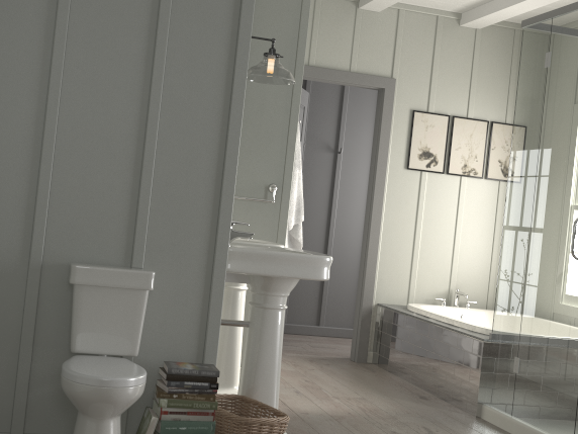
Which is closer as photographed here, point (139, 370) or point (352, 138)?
point (139, 370)

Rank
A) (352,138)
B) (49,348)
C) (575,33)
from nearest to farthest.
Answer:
(49,348)
(575,33)
(352,138)

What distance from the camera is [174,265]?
3.67 meters

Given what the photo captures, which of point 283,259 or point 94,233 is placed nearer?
point 94,233

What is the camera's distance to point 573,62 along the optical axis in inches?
188

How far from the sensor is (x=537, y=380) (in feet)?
15.8

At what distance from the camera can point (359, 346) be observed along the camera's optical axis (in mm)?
6858

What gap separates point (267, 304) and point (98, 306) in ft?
3.05

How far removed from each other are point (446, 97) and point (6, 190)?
170 inches

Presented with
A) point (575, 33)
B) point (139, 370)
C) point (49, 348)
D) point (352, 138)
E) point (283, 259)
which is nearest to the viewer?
point (139, 370)

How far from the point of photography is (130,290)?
3505 mm

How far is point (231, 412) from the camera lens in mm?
4103

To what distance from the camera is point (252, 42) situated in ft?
18.1

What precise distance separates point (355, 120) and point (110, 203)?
487cm

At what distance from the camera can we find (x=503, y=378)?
5.14 m

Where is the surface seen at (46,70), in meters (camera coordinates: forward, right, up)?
(3.50, -0.96, 0.58)

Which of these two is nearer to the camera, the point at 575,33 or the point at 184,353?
the point at 184,353

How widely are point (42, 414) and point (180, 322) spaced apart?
65cm

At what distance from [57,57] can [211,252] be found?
3.29 feet

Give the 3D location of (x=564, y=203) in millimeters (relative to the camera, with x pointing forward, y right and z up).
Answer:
(4733, 1445, 70)

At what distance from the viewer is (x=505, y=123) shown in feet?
23.5

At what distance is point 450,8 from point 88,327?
448 centimetres

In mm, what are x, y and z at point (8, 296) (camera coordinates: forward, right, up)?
(3490, -1104, -314)
